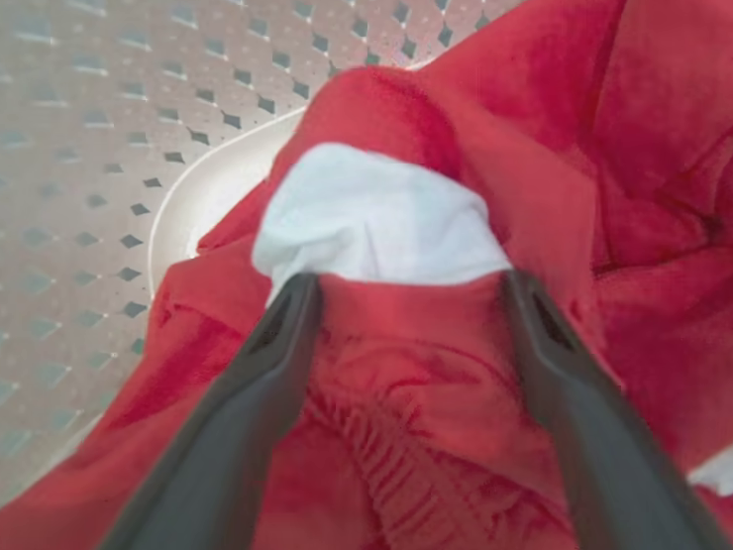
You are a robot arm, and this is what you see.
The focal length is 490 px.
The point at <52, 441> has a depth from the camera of 0.13 meters.
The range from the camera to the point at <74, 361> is 0.14 meters.
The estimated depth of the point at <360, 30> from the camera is 0.13 meters.
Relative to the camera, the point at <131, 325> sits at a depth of 0.16 meters.
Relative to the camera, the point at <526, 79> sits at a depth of 0.12 meters.
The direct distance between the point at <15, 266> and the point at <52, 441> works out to 0.05 meters.
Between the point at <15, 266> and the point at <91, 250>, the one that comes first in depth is the point at <15, 266>.
